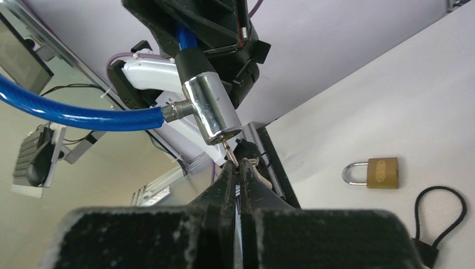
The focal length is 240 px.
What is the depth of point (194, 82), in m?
0.147
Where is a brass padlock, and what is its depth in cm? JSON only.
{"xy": [381, 176], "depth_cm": 44.8}
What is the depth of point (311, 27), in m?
0.736
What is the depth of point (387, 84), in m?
0.623
